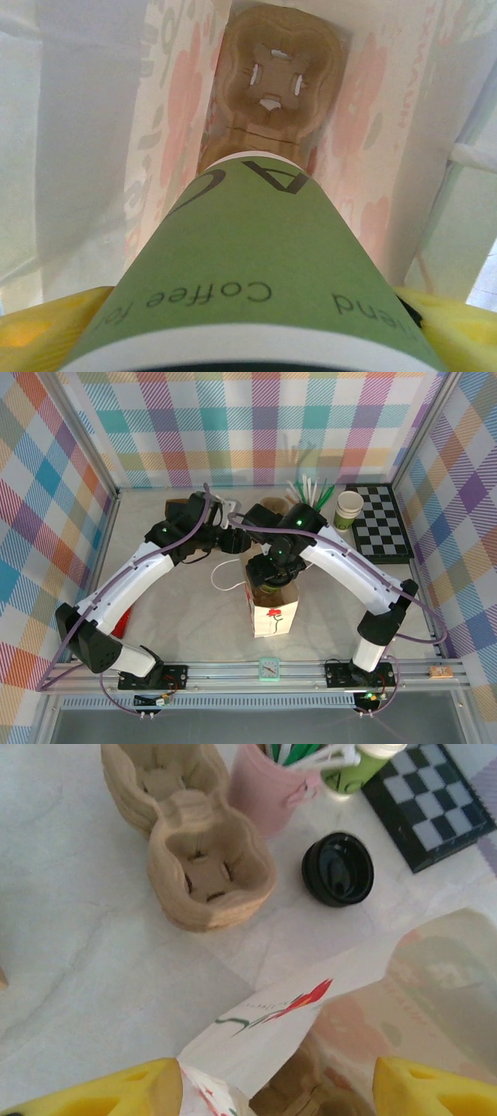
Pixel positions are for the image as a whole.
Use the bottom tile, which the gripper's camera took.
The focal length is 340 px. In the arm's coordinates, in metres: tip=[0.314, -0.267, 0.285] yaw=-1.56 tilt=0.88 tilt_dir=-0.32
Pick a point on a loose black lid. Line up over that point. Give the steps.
Loose black lid: at (338, 868)
Where the gripper would land: (174, 1078)
Error right in the image ≈ 0.173 m
Error up in the image ≈ 0.242 m
Image right, in the arm's axes = (cos(yaw), sin(yaw)) = (cos(-1.56), sin(-1.56)) = (0.011, -1.000)
Image up, in the arm's axes = (-sin(yaw), cos(yaw)) = (1.000, 0.011)
Move = error right × image right + error up × image up = 0.173 × (0.011, -1.000) + 0.242 × (1.000, 0.011) = (0.244, -0.170) m
Goal = tip + move = (0.314, -0.267) + (0.244, -0.170) = (0.558, -0.437) m
Distance to move = √(0.244² + (-0.170)²) = 0.297 m
Lined up to begin with (within 0.02 m)? 0.297 ≥ 0.02, so no
